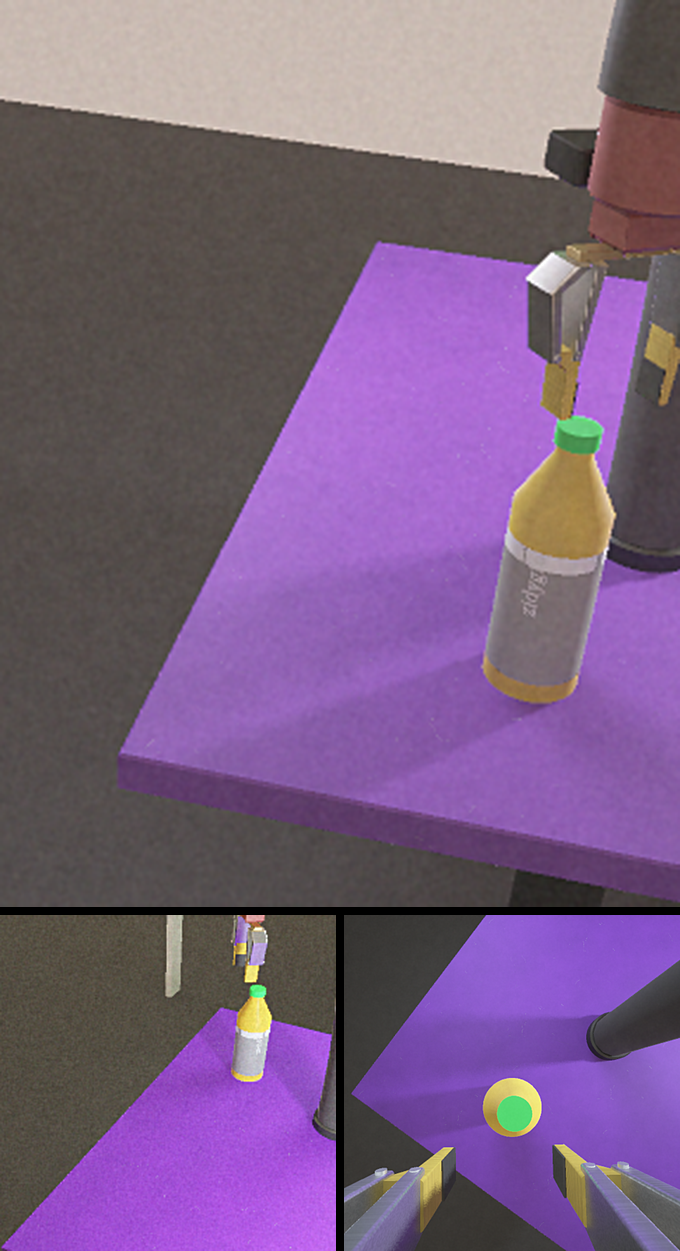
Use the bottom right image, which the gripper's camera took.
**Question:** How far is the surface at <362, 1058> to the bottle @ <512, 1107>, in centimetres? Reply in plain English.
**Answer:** The distance from the surface at <362, 1058> to the bottle @ <512, 1107> is 138.5 centimetres.

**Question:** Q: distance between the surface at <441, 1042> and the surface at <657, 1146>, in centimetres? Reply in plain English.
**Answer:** From the surface at <441, 1042> to the surface at <657, 1146> it is 46.1 centimetres.

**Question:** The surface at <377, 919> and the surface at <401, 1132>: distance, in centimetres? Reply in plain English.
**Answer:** As the crow flies, the surface at <377, 919> to the surface at <401, 1132> is 138.4 centimetres.

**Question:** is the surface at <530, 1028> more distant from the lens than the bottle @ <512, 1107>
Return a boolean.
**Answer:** True

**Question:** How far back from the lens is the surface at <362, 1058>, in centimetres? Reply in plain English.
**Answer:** The surface at <362, 1058> is at a depth of 116.0 centimetres.

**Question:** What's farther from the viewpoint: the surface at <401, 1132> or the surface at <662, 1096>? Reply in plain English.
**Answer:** Of the surface at <401, 1132> and the surface at <662, 1096>, the camera is farther from the surface at <401, 1132>.

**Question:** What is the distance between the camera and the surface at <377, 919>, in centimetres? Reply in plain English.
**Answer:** The z-distance from the camera to the surface at <377, 919> is 119.8 centimetres.

